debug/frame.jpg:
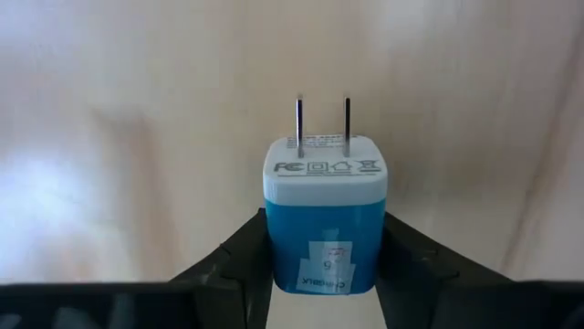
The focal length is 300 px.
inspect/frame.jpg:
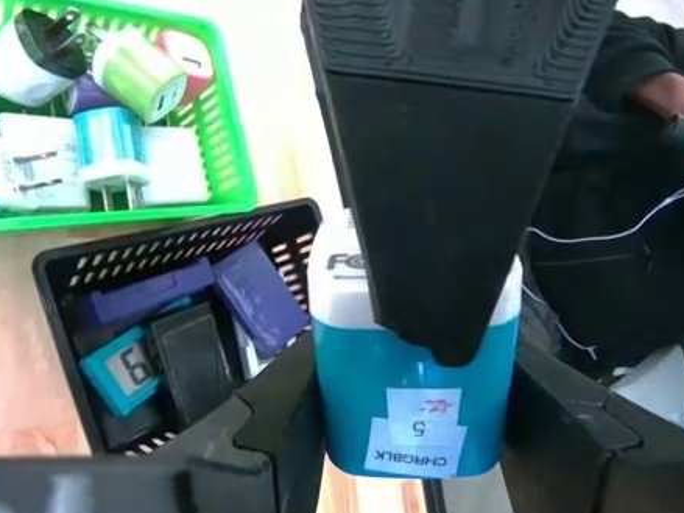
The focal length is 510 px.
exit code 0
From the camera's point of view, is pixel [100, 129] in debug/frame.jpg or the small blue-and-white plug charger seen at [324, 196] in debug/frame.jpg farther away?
pixel [100, 129] in debug/frame.jpg

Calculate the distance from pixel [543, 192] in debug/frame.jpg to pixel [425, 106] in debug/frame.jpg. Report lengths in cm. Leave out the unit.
5.5

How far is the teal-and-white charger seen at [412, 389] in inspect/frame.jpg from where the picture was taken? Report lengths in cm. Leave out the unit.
7.5

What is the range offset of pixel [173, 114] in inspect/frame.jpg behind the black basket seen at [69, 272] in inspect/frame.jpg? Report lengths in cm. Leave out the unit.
8.2

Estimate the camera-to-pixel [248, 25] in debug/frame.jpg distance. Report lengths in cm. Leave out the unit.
9.4

